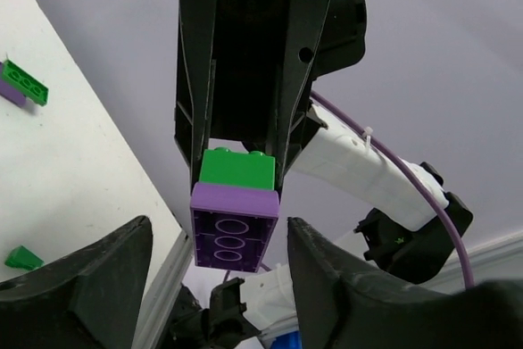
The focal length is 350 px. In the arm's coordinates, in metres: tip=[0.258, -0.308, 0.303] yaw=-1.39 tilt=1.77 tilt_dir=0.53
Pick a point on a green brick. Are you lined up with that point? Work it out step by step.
Green brick: at (224, 167)
Spot straight below the gripper: (218, 223)
Offset right in the picture ≈ -0.017 m
Offset up in the picture ≈ 0.011 m
Picture right, in the arm's axes = (cos(yaw), sin(yaw)) = (cos(-1.39), sin(-1.39)) = (0.180, -0.984)
Picture up, in the arm's axes = (-sin(yaw), cos(yaw)) = (0.984, 0.180)
Move = offset right × picture right + offset up × picture up = -0.017 × (0.180, -0.984) + 0.011 × (0.984, 0.180) = (0.008, 0.019) m
Goal = tip + move = (0.258, -0.308) + (0.008, 0.019) = (0.266, -0.289) m
Distance to move = √(0.008² + 0.019²) = 0.021 m
Lined up (within 0.02 m)? 0.021 ≥ 0.02, so no
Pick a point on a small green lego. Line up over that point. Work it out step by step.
Small green lego: at (12, 74)
Spot straight below the gripper: (218, 223)
Offset right in the picture ≈ -0.145 m
Offset up in the picture ≈ 0.335 m
Picture right, in the arm's axes = (cos(yaw), sin(yaw)) = (cos(-1.39), sin(-1.39)) = (0.180, -0.984)
Picture up, in the arm's axes = (-sin(yaw), cos(yaw)) = (0.984, 0.180)
Move = offset right × picture right + offset up × picture up = -0.145 × (0.180, -0.984) + 0.335 × (0.984, 0.180) = (0.304, 0.203) m
Goal = tip + move = (0.258, -0.308) + (0.304, 0.203) = (0.562, -0.105) m
Distance to move = √(0.304² + 0.203²) = 0.366 m
Lined up already (within 0.02 m)? 0.366 ≥ 0.02, so no
